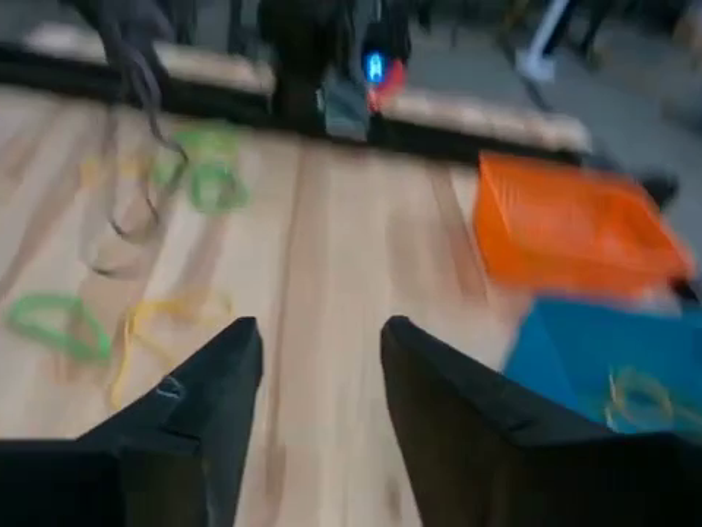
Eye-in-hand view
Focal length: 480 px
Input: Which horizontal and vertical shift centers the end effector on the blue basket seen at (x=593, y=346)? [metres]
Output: right: 0.202 and down: 0.115
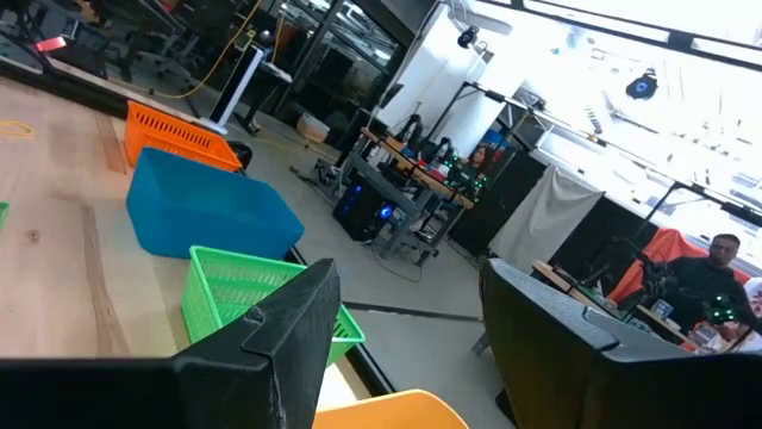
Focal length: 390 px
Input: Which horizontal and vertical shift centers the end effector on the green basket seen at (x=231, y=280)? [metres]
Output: left: 0.154 and down: 0.140
